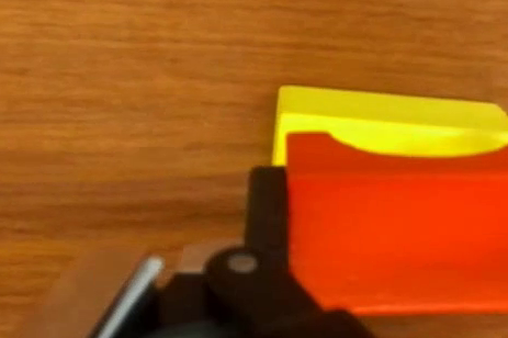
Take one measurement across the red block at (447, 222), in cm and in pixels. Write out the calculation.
Physical span: about 3.0 cm
Opposite edges: (446, 158), (449, 312)
Span in pixels = sqrt((449 - 446)^2 + (312 - 158)^2) = 154 px
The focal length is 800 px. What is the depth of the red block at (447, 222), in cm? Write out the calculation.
Distance = focal length * physical span / span in pixels = 800 * 3.0 / 154 = 15.6 cm
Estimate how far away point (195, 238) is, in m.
0.239
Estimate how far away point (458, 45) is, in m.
0.224
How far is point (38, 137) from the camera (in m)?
0.229
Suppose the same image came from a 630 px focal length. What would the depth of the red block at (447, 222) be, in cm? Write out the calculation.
Distance = focal length * physical span / span in pixels = 630 * 3.0 / 154 = 12.3 cm
